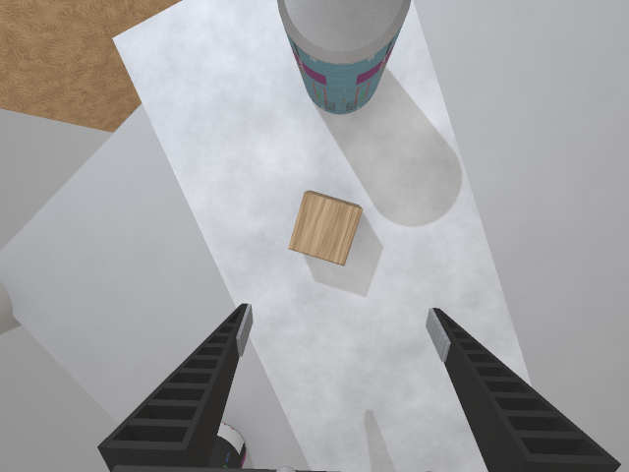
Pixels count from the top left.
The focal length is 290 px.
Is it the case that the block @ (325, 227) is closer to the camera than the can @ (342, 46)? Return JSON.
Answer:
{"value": false}
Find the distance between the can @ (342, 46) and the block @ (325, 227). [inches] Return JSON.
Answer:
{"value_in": 5.0}
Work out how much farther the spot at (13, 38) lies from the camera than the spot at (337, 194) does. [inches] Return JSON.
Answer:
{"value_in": 6.8}
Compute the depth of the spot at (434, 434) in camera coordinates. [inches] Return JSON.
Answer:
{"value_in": 12.4}
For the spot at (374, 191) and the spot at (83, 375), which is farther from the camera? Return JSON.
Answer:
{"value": "spot at (83, 375)"}
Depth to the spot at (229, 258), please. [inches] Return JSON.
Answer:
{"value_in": 11.7}
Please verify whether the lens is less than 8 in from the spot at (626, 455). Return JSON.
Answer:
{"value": false}
